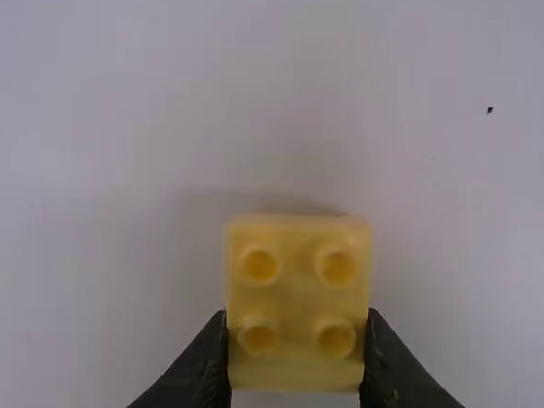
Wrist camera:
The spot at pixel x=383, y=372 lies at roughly 7 cm from the camera.
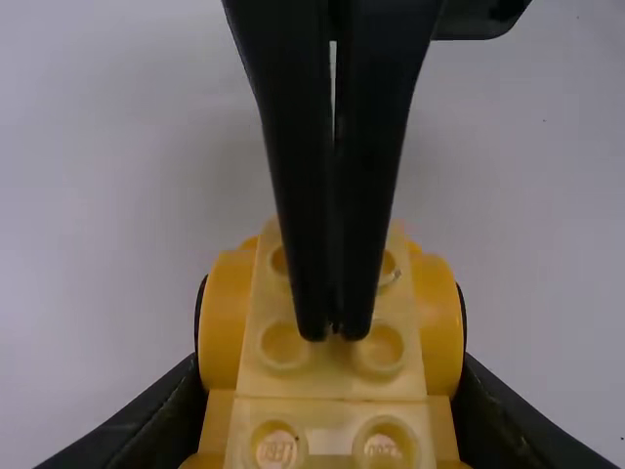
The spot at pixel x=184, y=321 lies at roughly 11 cm from the camera.
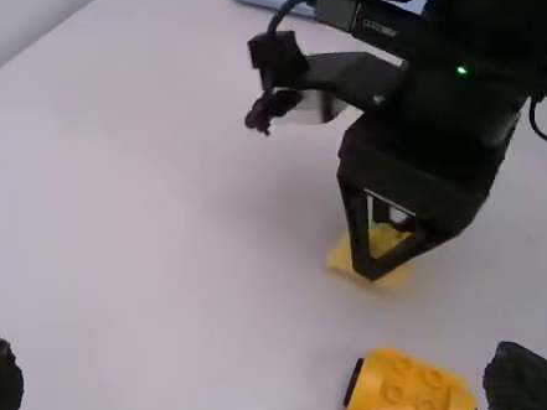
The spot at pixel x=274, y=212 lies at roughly 35 cm from the camera.
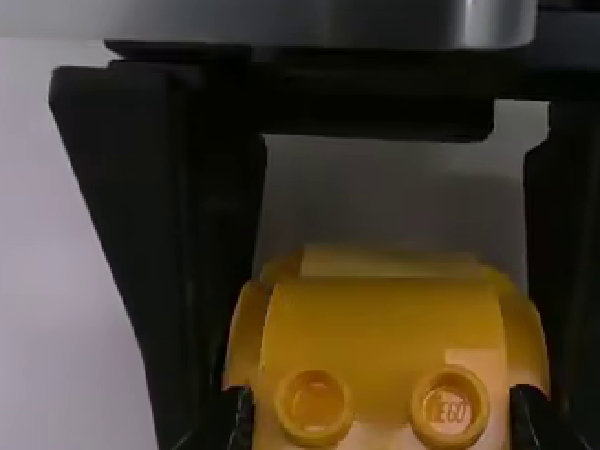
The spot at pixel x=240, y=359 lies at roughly 10 cm from the camera.
